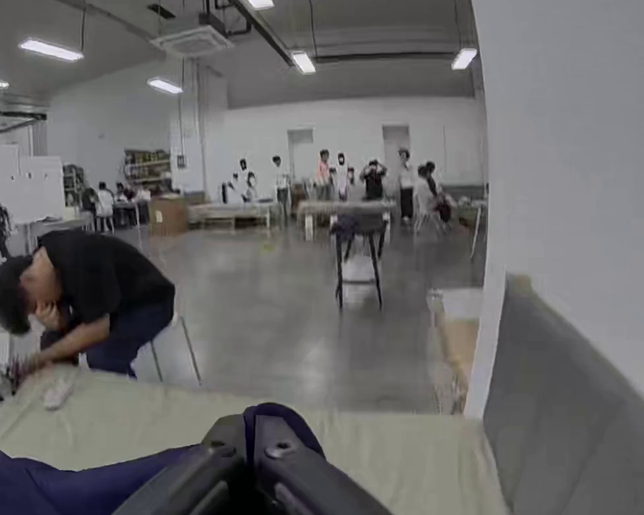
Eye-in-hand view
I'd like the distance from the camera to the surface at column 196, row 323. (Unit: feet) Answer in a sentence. Measured from the camera, the surface at column 196, row 323 is 9.5 feet away.
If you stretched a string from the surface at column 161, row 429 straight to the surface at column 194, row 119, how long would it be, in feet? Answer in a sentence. Measured in 3D, the distance from the surface at column 161, row 429 to the surface at column 194, row 119 is 29.2 feet.
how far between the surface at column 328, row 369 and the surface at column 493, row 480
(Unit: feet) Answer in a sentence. The distance from the surface at column 328, row 369 to the surface at column 493, row 480 is 5.2 feet.
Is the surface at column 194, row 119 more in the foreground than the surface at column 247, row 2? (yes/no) No
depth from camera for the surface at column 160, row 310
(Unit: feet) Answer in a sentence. From the look of it, the surface at column 160, row 310 is 4.7 feet from the camera.
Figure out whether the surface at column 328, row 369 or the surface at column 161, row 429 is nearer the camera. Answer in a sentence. Between the surface at column 328, row 369 and the surface at column 161, row 429, the nearer to the camera turns out to be the surface at column 161, row 429.
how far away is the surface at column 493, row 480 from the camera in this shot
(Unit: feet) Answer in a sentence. The surface at column 493, row 480 sits 2.2 feet from the camera.
